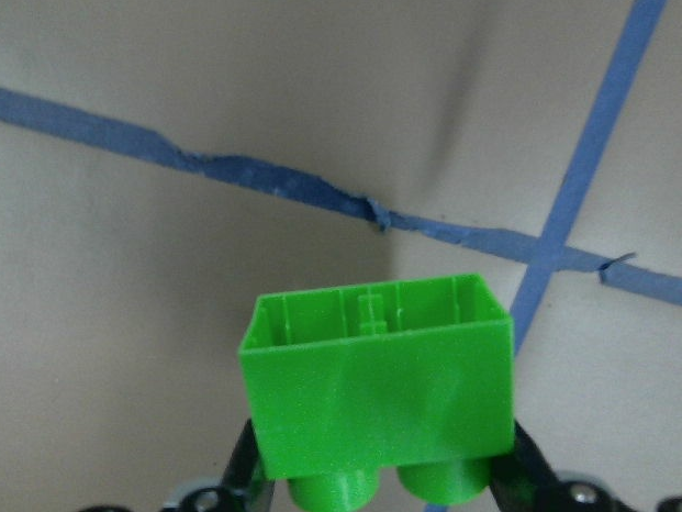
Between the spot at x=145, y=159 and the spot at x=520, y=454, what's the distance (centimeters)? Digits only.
13.9

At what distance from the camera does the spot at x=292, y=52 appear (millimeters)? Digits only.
156

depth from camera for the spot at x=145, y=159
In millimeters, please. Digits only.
164

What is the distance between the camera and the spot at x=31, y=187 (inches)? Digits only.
6.5

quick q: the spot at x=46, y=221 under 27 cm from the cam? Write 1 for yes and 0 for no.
1

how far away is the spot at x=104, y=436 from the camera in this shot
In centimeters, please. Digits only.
19.6

